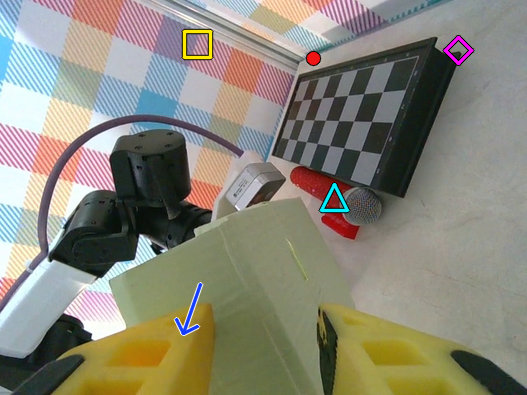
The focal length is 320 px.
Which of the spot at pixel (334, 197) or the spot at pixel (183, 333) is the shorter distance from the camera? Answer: The spot at pixel (183, 333)
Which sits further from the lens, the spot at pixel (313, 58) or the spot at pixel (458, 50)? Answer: The spot at pixel (313, 58)
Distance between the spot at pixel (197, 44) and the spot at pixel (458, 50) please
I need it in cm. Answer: Roughly 59.4 cm
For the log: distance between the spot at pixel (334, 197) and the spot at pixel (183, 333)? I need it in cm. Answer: Roughly 40.1 cm
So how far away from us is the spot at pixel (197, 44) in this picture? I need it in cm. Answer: Roughly 78.0 cm
